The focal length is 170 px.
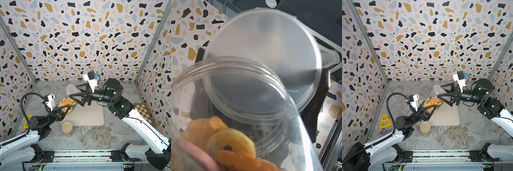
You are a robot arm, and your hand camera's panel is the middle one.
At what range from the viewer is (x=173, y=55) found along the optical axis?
75.8 cm

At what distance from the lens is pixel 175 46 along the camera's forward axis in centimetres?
76.9

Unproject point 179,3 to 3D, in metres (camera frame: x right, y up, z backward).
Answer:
(-0.388, 0.385, -0.819)

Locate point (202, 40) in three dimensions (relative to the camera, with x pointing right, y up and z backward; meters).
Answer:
(-0.268, 0.203, -0.813)

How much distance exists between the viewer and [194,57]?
0.784 meters

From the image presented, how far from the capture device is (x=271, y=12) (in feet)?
0.475

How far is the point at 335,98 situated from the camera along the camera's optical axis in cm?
89.1

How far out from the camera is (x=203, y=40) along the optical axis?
0.815m

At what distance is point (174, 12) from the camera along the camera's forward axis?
802mm

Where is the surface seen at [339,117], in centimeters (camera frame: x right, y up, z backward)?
(37.3, -13.9, -87.0)

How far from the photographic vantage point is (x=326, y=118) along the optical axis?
2.793 feet

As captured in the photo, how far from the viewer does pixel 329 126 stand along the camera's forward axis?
2.773 ft
